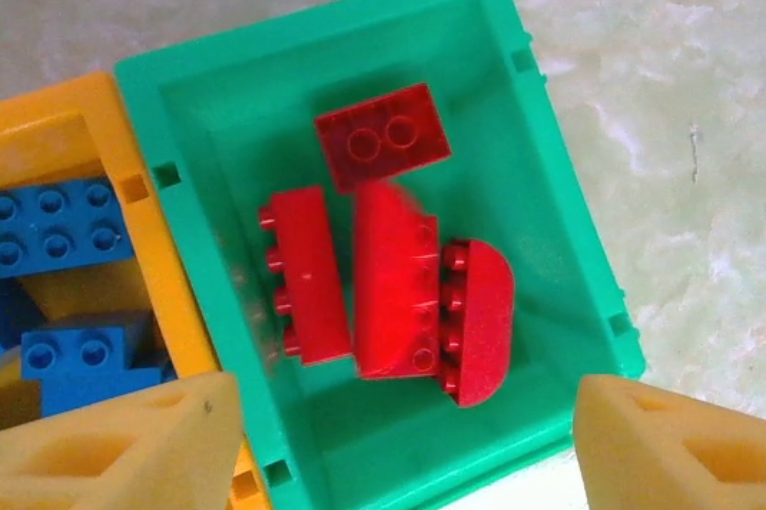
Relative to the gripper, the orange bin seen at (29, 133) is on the left.
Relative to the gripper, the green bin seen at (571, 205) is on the right.
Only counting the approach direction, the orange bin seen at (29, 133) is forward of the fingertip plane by 7 centimetres.
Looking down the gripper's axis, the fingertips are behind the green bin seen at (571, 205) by 8 centimetres.
